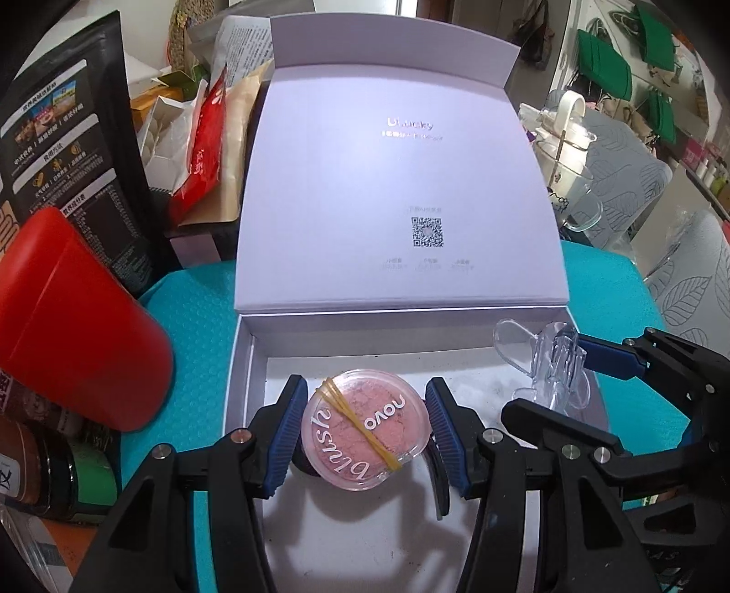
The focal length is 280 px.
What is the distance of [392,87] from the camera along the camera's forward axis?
0.17 m

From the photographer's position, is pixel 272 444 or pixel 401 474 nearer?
pixel 272 444

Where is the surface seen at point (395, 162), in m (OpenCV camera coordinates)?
(0.021, -0.094, 0.163)

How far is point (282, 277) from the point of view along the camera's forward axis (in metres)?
0.15

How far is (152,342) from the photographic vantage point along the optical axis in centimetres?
15.6

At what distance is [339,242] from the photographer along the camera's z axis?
153mm

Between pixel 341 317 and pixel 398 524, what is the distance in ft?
0.43

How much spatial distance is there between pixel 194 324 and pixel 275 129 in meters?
0.16

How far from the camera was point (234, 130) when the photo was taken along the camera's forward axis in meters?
0.17

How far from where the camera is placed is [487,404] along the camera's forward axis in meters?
0.18

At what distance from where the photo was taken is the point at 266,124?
0.16 m

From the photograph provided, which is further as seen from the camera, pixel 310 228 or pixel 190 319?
pixel 190 319

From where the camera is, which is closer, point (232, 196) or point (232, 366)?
point (232, 366)

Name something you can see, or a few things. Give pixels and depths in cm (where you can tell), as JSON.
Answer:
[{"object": "teal mat", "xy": [200, 314], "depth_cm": 20.2}, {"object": "yellow rubber band", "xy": [355, 414]}]

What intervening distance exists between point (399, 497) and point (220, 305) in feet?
0.63

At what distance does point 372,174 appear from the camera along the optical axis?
160 mm

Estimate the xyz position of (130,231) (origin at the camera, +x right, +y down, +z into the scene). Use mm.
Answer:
(-186, -61, 160)

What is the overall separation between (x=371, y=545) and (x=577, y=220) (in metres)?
0.42
